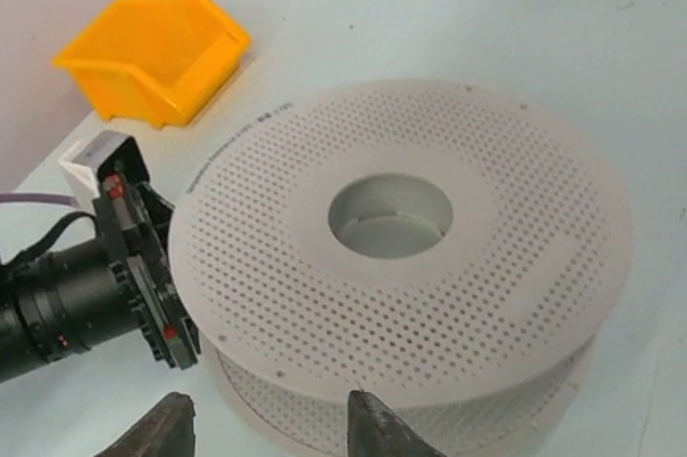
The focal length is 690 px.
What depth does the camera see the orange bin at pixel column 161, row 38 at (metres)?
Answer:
0.733
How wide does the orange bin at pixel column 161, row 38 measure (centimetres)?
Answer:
17.4
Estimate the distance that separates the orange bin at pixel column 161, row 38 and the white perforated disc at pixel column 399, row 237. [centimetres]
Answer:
52.6
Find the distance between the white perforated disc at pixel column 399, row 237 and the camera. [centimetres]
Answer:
31.9
